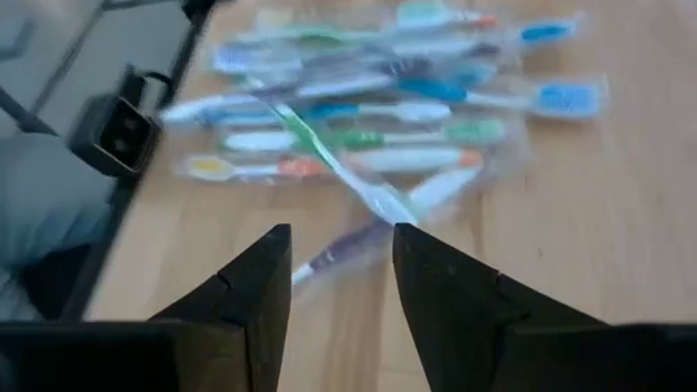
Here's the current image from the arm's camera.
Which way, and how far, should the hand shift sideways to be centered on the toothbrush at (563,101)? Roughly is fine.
5 in to the right

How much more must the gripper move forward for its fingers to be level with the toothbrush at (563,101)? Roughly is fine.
approximately 4 in

